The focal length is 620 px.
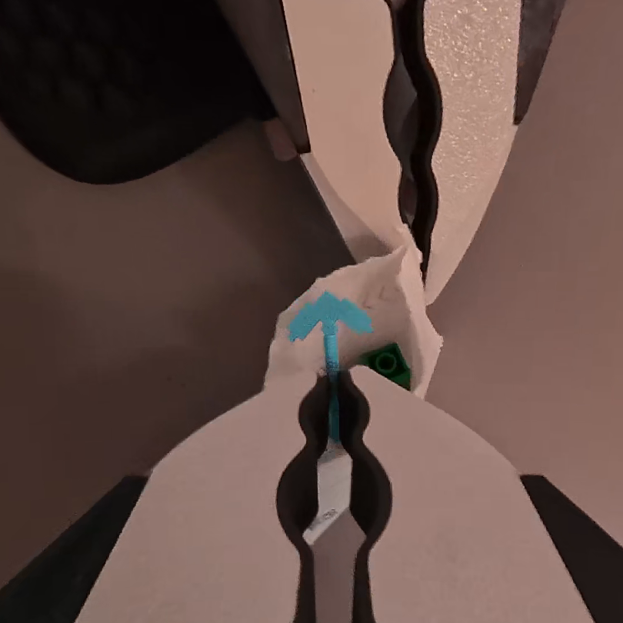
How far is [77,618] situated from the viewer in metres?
0.069

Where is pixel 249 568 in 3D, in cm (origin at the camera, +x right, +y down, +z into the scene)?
(-0.8, 3.3, 7.5)

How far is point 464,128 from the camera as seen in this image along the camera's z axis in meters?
0.177

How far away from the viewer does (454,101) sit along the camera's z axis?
17.5 centimetres

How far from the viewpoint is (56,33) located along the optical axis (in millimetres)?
264

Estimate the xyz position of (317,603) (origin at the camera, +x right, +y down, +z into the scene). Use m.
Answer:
(0.002, 0.108, 0.212)

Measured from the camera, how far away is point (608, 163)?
0.257 metres

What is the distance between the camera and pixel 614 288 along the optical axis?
0.242 meters

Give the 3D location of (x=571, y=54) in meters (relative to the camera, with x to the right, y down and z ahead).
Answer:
(0.108, -0.102, 0.272)

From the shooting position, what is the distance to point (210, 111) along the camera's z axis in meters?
0.260

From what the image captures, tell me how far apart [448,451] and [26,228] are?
22.0 cm

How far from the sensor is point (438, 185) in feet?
0.587

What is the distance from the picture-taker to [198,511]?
0.281ft
